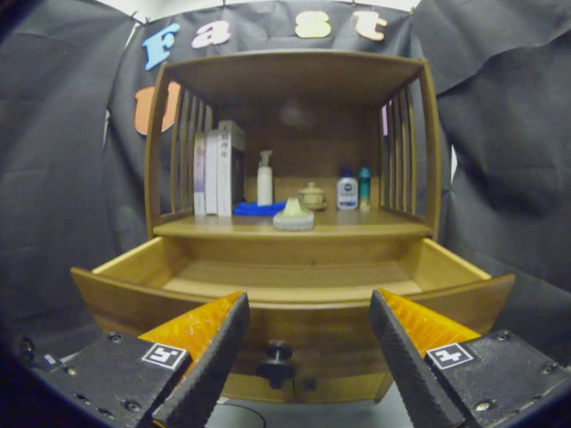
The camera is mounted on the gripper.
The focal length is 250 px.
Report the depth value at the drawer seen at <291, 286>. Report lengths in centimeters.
About 44.2 centimetres.
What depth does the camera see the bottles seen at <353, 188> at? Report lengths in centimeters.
About 68.3 centimetres.
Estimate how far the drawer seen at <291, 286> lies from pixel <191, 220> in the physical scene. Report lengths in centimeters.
About 28.5 centimetres.
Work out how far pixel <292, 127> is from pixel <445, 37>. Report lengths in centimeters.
About 87.5 centimetres.
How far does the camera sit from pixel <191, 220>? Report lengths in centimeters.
About 54.2 centimetres.
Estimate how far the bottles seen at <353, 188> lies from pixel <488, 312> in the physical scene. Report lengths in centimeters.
About 55.9 centimetres.
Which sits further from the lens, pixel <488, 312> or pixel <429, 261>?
Pixel <429, 261>.
